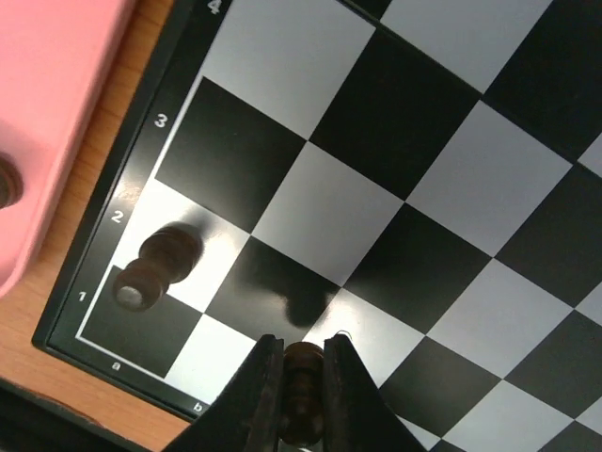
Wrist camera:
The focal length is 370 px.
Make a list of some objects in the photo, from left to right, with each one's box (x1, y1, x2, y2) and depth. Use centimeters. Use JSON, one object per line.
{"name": "pink plastic tray", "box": [0, 0, 135, 297], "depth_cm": 10.6}
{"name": "black and white chessboard", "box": [34, 0, 602, 452], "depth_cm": 10.0}

